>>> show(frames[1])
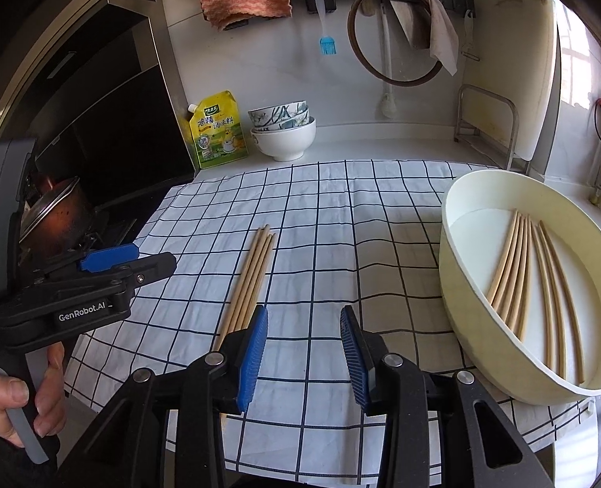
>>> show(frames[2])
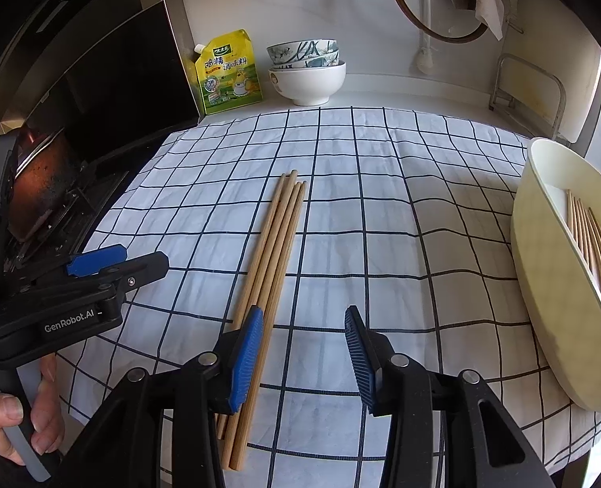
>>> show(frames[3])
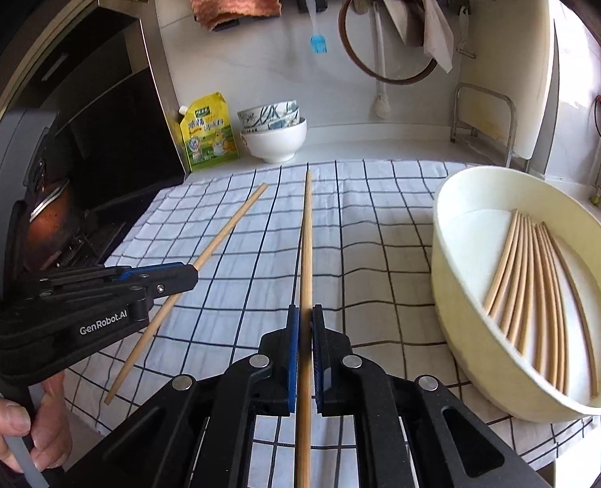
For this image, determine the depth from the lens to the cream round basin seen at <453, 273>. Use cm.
The cream round basin seen at <453, 273> sits 12.3 centimetres from the camera.
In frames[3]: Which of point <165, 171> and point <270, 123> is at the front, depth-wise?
In the depth comparison of point <165, 171> and point <270, 123>, the closer one is point <270, 123>.
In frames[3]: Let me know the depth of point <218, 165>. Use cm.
Point <218, 165> appears at a camera distance of 53.9 centimetres.
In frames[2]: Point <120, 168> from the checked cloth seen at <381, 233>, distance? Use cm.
As the crow flies, point <120, 168> to the checked cloth seen at <381, 233> is 50.0 centimetres.
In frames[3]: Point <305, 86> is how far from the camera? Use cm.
Looking through the camera, point <305, 86> is about 46.7 centimetres away.
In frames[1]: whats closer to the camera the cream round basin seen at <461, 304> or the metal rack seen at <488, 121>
The cream round basin seen at <461, 304> and the metal rack seen at <488, 121> differ in depth, and the closer of them is the cream round basin.
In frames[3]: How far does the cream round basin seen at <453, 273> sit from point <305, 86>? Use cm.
Straight-line distance, point <305, 86> to the cream round basin seen at <453, 273>: 51.3 centimetres.
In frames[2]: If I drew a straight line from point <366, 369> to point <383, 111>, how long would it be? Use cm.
The actual distance between point <366, 369> and point <383, 111> is close to 34.9 centimetres.
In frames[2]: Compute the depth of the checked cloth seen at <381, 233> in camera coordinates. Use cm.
The checked cloth seen at <381, 233> is at a depth of 18.5 centimetres.
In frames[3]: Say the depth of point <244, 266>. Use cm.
Along the camera's viewing axis, point <244, 266> is 26.7 centimetres out.
